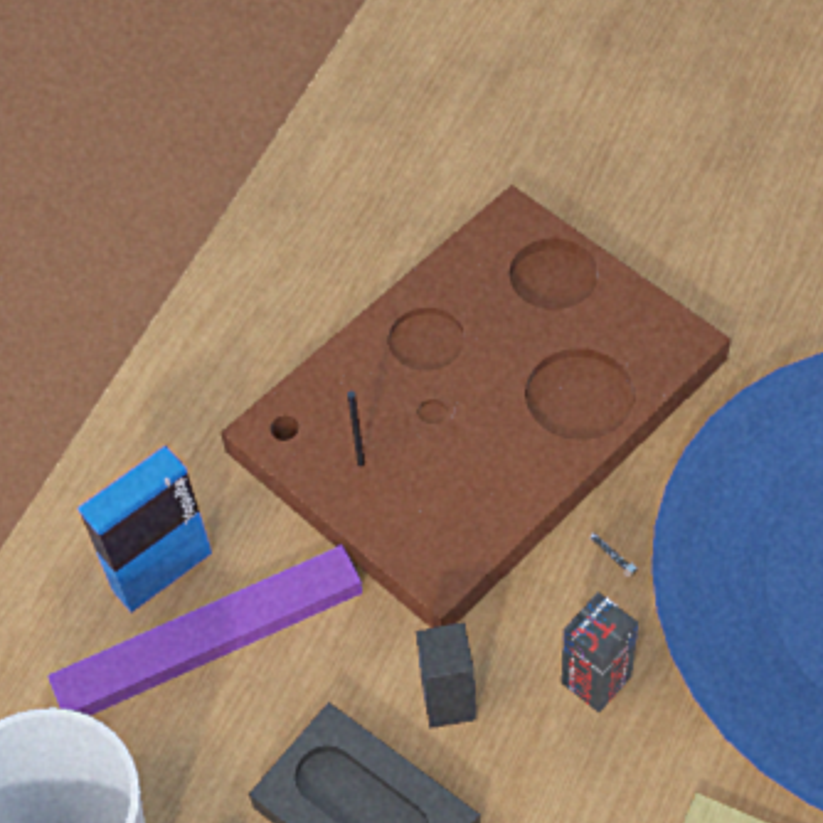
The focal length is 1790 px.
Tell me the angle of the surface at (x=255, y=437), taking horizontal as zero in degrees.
1
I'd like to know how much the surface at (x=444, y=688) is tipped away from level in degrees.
89
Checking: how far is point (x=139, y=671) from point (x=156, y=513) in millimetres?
76
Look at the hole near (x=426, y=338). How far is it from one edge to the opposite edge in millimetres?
39
